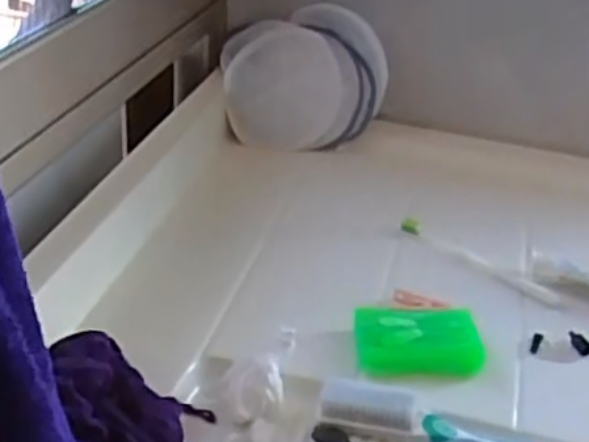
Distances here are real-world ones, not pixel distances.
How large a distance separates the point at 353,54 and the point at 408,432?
1.810 feet

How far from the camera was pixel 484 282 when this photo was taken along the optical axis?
815mm

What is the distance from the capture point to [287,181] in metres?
1.00

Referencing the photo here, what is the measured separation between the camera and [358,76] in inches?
41.01

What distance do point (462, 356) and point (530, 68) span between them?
45.8 centimetres

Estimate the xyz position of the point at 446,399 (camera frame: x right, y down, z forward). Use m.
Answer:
(0.123, 0.144, 0.673)

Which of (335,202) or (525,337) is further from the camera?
(335,202)

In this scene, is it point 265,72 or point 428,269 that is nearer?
point 428,269

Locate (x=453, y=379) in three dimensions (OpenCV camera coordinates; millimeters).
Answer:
(135, 135, 708)

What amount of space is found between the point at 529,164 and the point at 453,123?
0.11 meters

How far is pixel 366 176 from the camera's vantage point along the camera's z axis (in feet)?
3.34

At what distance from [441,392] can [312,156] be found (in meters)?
0.43

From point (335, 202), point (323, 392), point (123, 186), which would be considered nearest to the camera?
point (323, 392)

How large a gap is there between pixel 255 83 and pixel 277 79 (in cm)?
2.8

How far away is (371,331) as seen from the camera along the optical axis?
2.338 feet

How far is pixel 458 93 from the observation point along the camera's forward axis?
1044 millimetres

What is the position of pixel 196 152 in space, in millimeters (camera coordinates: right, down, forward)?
(-114, -79, 952)

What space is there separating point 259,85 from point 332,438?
51.2 cm

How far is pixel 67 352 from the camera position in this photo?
2.044 ft

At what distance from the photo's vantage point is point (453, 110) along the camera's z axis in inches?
41.66

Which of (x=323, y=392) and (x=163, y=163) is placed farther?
(x=163, y=163)

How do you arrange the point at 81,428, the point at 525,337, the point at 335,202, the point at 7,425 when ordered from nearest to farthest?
the point at 7,425 → the point at 81,428 → the point at 525,337 → the point at 335,202

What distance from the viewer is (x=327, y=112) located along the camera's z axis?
1.04 metres
